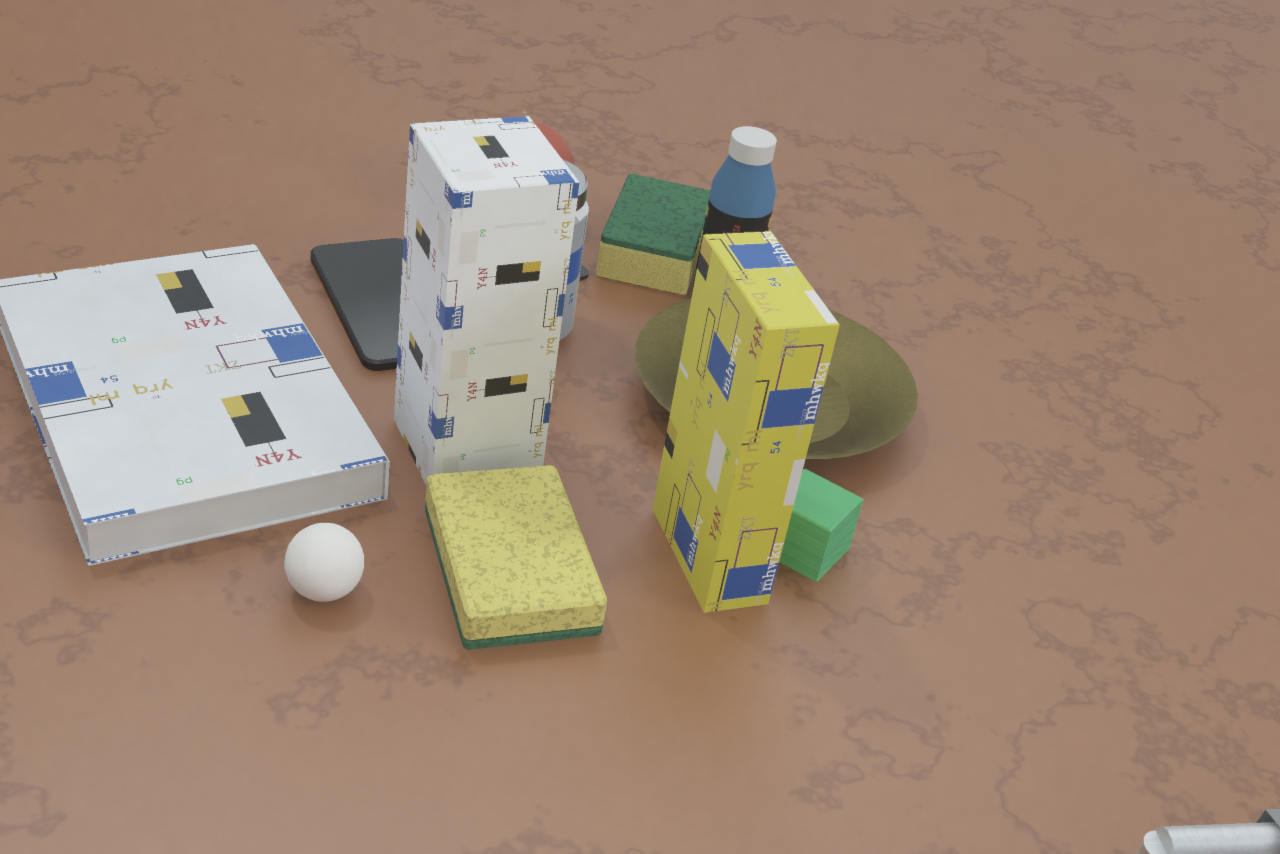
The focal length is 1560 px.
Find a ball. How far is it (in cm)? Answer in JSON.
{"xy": [324, 562], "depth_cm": 77.2}
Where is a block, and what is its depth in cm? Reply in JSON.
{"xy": [819, 526], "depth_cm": 84.1}
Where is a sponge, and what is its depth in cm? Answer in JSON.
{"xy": [513, 557], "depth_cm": 80.6}
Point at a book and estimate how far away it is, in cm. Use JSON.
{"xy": [183, 401], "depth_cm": 86.7}
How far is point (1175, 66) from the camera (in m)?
1.565
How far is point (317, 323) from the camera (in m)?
0.995
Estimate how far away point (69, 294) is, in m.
0.934
